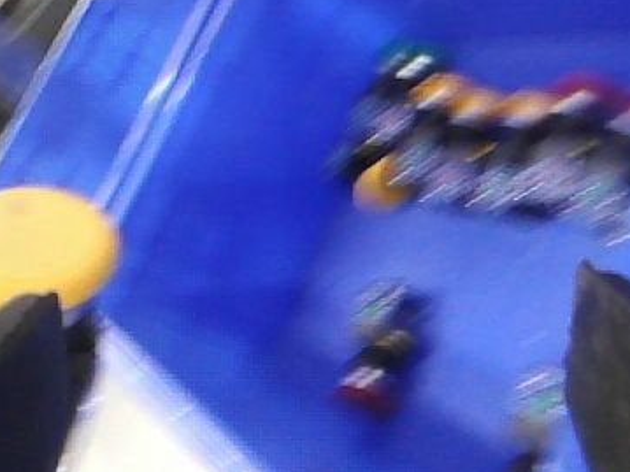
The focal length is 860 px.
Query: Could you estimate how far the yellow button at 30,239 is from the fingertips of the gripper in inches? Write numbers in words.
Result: Four inches.
